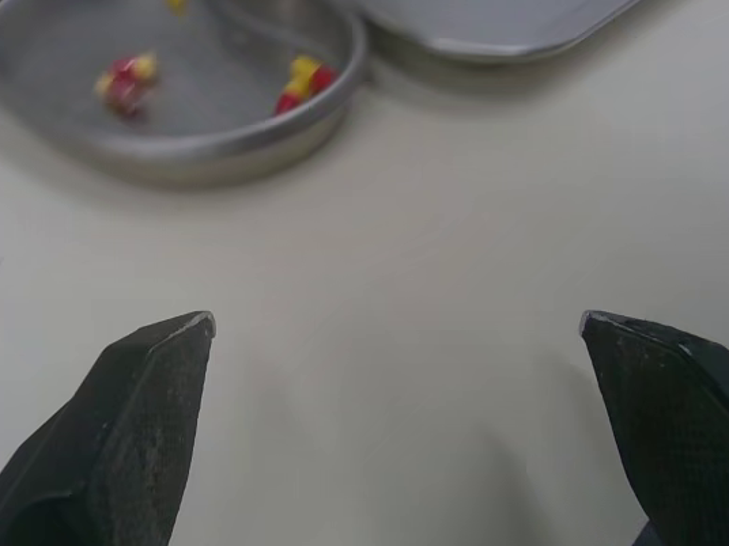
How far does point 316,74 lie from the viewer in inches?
7.20

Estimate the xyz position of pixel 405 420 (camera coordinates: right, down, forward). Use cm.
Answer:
(1.0, 3.6, 13.0)

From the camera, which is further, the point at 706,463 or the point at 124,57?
the point at 124,57

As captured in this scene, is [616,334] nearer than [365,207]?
Yes

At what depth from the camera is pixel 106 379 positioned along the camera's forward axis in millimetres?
67

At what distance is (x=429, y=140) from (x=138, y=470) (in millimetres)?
146

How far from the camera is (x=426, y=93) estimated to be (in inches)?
7.73

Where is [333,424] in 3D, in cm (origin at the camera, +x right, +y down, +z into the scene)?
(-0.7, 3.6, 12.7)

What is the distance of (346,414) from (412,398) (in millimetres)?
17

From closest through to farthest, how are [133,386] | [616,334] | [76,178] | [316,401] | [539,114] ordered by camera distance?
[133,386], [616,334], [316,401], [76,178], [539,114]

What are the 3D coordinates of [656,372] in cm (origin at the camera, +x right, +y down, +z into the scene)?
(4.3, 1.5, 7.9)

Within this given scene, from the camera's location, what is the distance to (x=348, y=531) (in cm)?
11.5

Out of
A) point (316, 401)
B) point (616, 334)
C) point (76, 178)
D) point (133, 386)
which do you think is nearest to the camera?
point (133, 386)

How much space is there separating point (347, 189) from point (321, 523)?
97 millimetres

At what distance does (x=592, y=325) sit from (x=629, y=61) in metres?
0.16

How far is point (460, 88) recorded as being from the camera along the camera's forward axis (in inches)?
7.83

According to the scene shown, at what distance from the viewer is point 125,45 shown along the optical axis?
0.20 metres

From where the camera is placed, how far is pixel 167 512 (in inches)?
2.96

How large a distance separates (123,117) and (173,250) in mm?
64

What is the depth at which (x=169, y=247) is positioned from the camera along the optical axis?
0.15 m

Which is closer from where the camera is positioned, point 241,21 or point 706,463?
point 706,463

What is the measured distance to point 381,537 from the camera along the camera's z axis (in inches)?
4.55

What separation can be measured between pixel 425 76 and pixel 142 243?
118 mm
